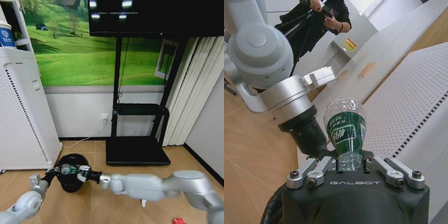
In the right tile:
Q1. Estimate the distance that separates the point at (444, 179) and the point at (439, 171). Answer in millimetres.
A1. It comes to 31 millimetres.

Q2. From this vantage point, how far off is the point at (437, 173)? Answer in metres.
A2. I'd say 0.518 metres.

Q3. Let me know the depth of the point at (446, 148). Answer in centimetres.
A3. Estimated at 52.1 centimetres.

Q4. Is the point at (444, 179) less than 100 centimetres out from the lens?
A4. yes

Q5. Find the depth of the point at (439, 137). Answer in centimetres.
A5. 52.7 centimetres.

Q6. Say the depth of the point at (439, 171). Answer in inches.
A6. That's 20.4 inches.

